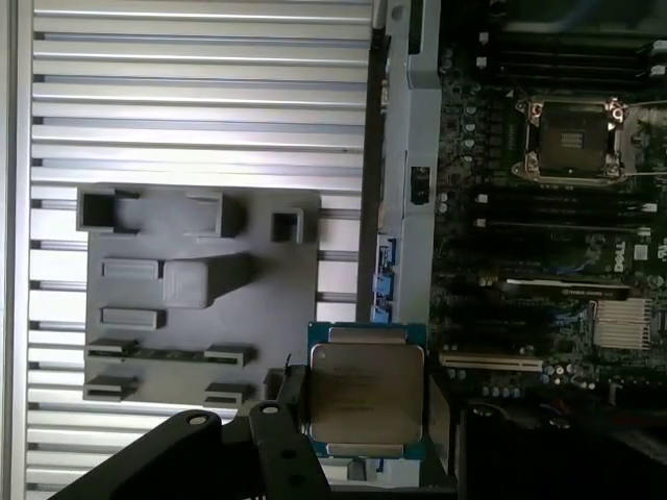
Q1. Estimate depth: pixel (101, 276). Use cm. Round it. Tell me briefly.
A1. Pixel (101, 276) is at a depth of 38 cm.

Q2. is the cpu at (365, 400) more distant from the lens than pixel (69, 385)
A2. no

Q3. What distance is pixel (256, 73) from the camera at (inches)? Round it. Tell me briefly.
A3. Pixel (256, 73) has a depth from the camera of 15 in.

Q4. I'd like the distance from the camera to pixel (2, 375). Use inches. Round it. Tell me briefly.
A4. The estimated depth of pixel (2, 375) from the camera is 16 in.

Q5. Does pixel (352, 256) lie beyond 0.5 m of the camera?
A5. no

